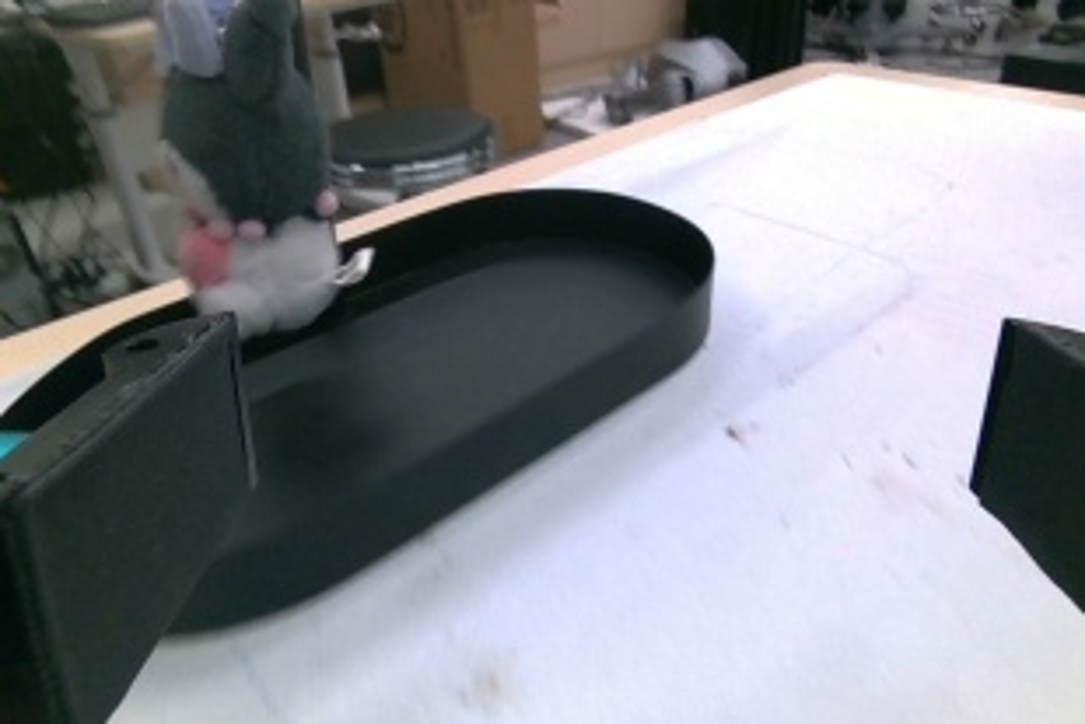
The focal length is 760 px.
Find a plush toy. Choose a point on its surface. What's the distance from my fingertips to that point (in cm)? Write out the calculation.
Where the fingertips would meet: pixel (604, 347), depth ≈ 11.2 cm
Plush toy: pixel (239, 124), depth ≈ 25.8 cm
Forward = object depth - fingertip depth = 25.8 - 11.2 = 14.6 cm
Right of the fingertips ≈ -11.0 cm
Down from the fingertips ≈ -6.7 cm
Straight-line distance = sqrt(forward^2 + right^2 + down^2) = sqrt(14.6^2 + (-11.0)^2 + (-6.7)^2) = 19.5 cm
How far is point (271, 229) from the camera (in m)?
0.277
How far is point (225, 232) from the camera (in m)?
0.271
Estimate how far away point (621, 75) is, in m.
3.147
